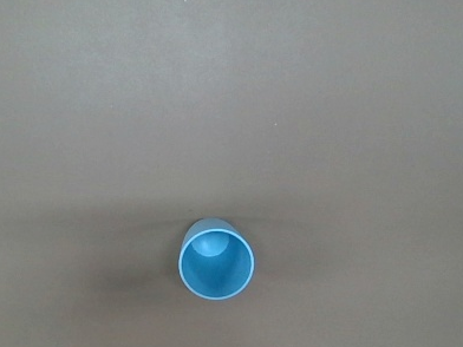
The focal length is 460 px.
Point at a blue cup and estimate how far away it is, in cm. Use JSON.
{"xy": [216, 260], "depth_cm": 57.1}
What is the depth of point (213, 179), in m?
0.560
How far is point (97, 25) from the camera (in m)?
0.507
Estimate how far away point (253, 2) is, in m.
0.506
